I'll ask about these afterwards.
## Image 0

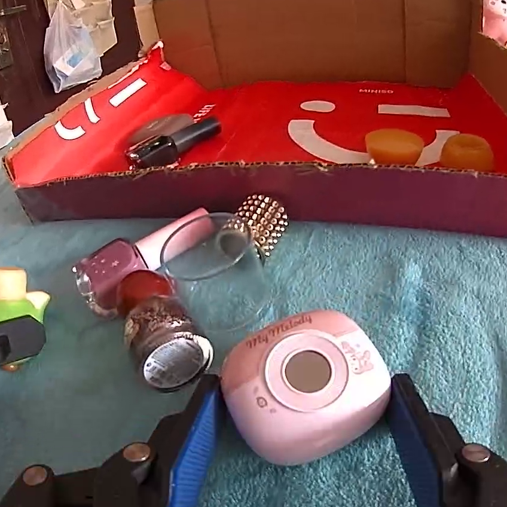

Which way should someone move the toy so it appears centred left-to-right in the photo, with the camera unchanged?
right

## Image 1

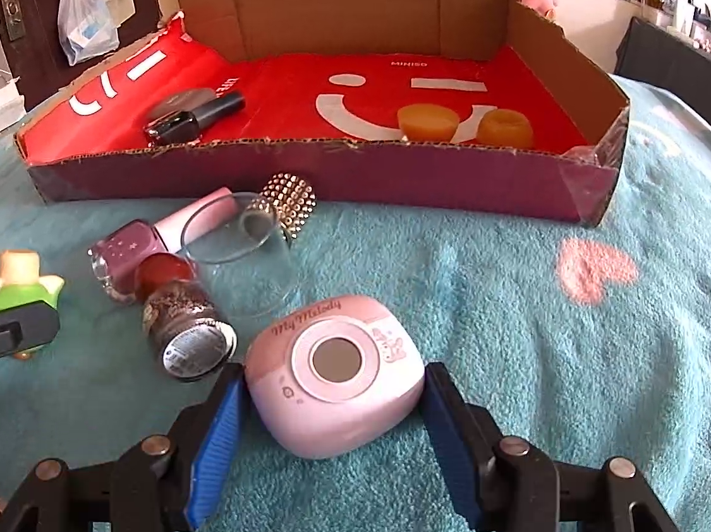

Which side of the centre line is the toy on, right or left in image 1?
left

